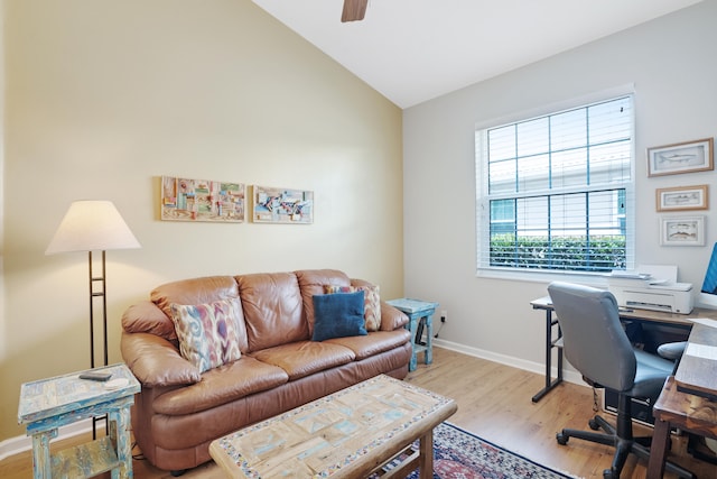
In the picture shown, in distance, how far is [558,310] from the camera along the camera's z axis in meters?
2.15

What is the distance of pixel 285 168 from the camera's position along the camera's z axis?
3383 mm

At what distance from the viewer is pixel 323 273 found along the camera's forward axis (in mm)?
3383

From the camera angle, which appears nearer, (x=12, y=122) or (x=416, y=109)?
(x=12, y=122)

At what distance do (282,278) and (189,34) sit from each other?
2.09m

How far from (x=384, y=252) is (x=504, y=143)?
1.78 m

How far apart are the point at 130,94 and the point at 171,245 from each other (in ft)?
3.63

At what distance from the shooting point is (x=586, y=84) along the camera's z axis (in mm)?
2992

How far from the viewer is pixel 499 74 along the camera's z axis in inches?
139

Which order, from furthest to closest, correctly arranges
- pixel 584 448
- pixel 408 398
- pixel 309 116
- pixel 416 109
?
1. pixel 416 109
2. pixel 309 116
3. pixel 584 448
4. pixel 408 398

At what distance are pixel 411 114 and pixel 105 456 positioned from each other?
4.17 m

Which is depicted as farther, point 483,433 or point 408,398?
point 483,433

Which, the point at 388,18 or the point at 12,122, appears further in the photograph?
the point at 388,18

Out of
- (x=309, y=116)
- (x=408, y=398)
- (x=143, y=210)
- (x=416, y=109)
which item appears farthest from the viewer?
(x=416, y=109)

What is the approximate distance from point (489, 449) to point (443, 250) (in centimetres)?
225

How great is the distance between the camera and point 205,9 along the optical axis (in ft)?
9.38

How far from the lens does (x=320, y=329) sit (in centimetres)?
291

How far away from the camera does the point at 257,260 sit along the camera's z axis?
126 inches

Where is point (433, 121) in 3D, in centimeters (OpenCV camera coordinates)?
(87, -137, 412)

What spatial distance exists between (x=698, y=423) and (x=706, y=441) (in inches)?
61.3

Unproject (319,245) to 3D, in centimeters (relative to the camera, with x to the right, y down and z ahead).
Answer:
(-40, 6, 367)

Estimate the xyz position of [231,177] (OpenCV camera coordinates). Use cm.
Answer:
(-109, -53, 302)

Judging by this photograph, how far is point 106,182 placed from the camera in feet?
7.97
